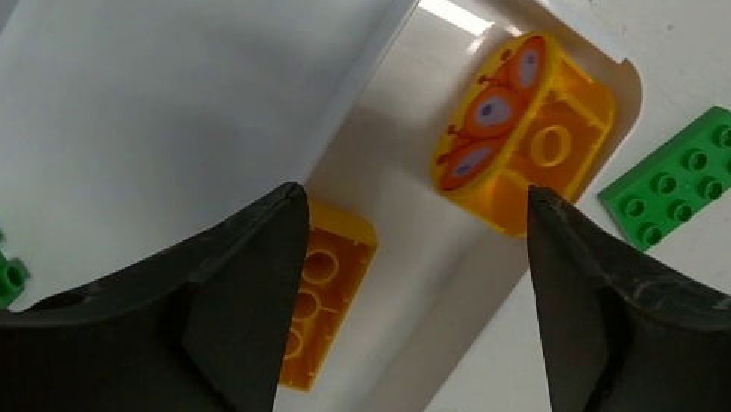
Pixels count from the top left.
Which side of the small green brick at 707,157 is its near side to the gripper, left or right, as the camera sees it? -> left
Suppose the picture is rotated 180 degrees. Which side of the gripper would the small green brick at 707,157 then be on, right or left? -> left
